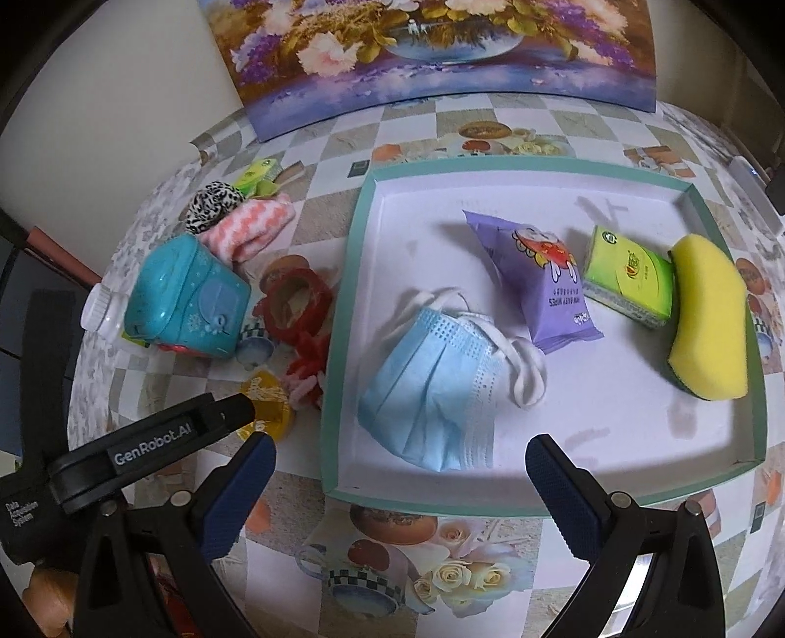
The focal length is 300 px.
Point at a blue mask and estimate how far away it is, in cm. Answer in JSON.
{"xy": [429, 404], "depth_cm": 14.8}
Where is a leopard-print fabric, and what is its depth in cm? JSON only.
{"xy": [216, 200], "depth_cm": 21.3}
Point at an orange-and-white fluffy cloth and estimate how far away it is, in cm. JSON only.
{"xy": [254, 222], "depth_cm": 21.5}
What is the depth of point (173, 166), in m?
0.467
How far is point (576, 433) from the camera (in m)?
0.143
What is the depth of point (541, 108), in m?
0.234
